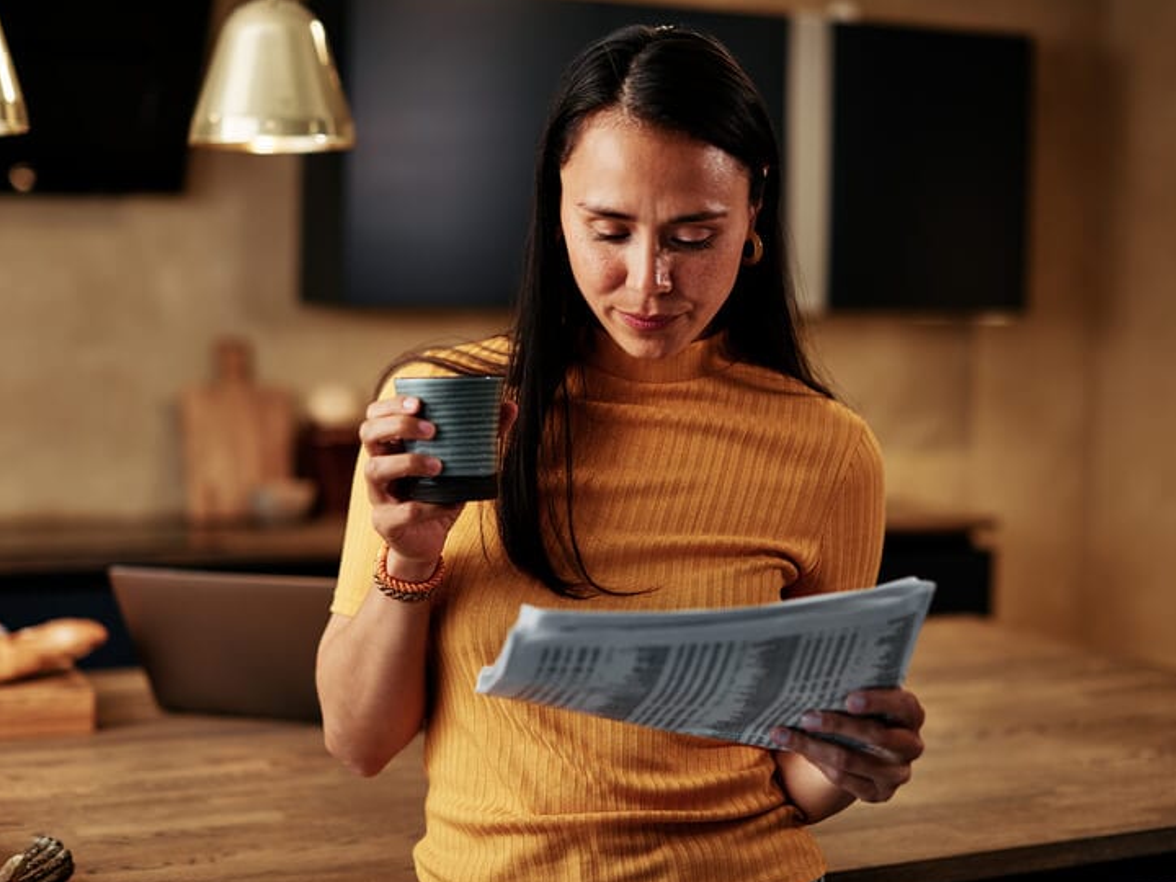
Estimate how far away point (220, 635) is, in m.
2.24
